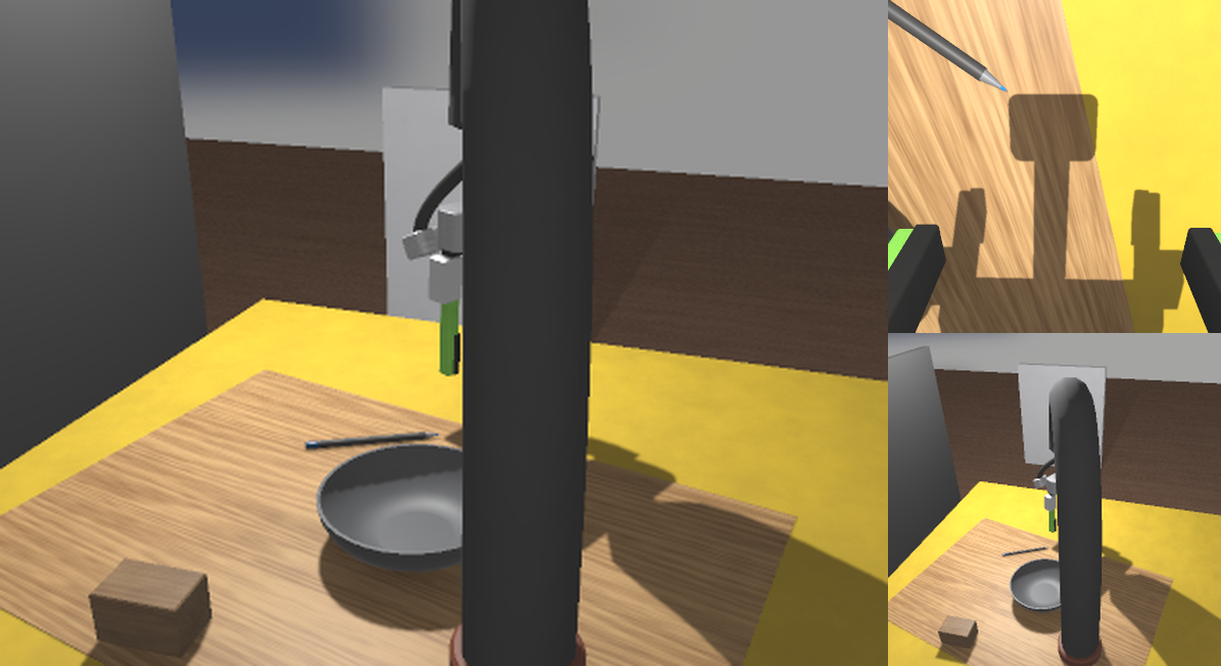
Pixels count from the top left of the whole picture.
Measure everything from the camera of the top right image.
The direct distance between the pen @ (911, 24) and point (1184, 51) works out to 128mm.
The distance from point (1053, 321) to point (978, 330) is 60mm.
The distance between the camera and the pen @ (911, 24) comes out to 153mm.
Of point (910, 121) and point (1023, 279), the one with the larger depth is point (1023, 279).
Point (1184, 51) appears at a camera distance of 162mm.
